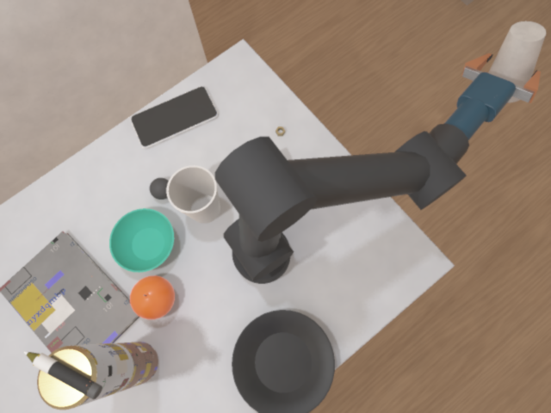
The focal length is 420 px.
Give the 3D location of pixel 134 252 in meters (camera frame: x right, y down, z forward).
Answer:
(-0.247, 0.081, 0.743)

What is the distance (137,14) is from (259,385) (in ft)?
2.773

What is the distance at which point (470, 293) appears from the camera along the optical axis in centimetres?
152.2

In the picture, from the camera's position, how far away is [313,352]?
0.684 m

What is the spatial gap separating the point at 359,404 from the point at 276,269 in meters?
0.970

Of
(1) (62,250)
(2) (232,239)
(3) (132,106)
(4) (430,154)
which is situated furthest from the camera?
(3) (132,106)

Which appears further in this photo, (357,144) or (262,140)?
(357,144)

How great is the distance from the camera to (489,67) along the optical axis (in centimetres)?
178.3

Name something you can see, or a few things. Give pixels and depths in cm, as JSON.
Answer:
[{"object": "book", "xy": [68, 298], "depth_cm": 71.0}, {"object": "cup", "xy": [195, 194], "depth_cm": 75.3}, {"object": "can", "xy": [90, 365], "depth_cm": 46.4}, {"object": "marker", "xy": [65, 374], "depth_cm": 44.7}]

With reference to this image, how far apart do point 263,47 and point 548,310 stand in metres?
1.515

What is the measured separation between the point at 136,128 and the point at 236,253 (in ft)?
1.151

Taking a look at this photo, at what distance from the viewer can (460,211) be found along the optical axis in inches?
63.40

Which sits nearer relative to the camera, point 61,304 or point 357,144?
point 61,304

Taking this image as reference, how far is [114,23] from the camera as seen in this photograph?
3.141ft

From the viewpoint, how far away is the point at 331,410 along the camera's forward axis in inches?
56.20

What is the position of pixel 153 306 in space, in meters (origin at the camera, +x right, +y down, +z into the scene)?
(-0.190, 0.157, 0.660)

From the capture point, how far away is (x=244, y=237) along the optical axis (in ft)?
1.772

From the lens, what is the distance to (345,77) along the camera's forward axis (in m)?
1.792
